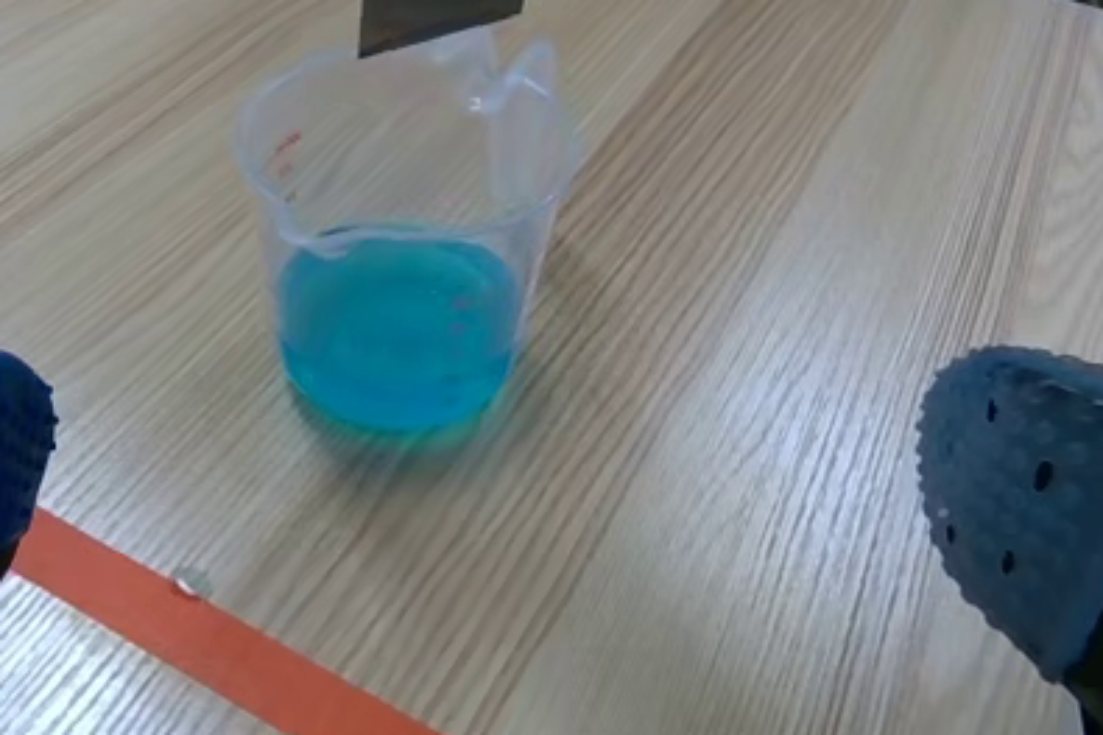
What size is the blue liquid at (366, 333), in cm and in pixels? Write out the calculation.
Real size ≈ 7.0 cm
Edges: (280, 333), (515, 333)
Apparent size = 515 − 280 = 235 px
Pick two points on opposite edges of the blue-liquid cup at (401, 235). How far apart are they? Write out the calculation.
Real size ≈ 8.2 cm
Edges: (268, 265), (560, 200)
Apparent size = √((560 − 268)² + (265 − 200)²) = 299 px
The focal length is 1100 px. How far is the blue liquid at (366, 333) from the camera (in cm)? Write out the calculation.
Distance = focal length × real size / apparent size = 1100 × 7.0 / 235 = 32.8 cm
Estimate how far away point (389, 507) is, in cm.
32.1
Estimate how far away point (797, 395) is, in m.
0.357
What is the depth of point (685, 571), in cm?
30.7
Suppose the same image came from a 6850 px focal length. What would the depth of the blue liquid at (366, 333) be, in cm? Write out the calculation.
Distance = focal length × real size / apparent size = 6850 × 7.0 / 235 = 204.0 cm
